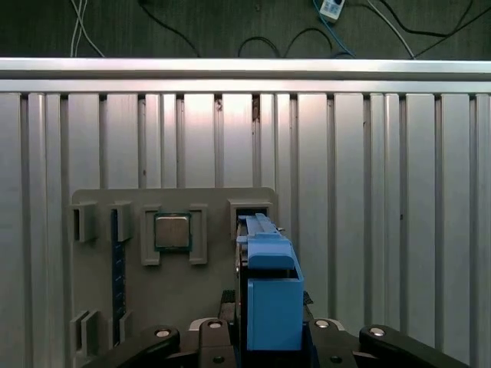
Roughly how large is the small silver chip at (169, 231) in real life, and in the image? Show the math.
True size: about 3.3 cm
Opposite edges: (155, 231), (189, 231)
Apparent size = 189 - 155 = 34 px
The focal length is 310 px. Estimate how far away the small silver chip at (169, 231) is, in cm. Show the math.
Distance from the camera = focal length * true size / apparent size = 310 * 3.3 / 34 = 30.1 cm
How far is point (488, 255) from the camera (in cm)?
33.5
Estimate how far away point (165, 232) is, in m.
0.298
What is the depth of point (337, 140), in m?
0.327
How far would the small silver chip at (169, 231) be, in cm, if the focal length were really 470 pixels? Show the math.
Distance from the camera = focal length * true size / apparent size = 470 * 3.3 / 34 = 45.6 cm
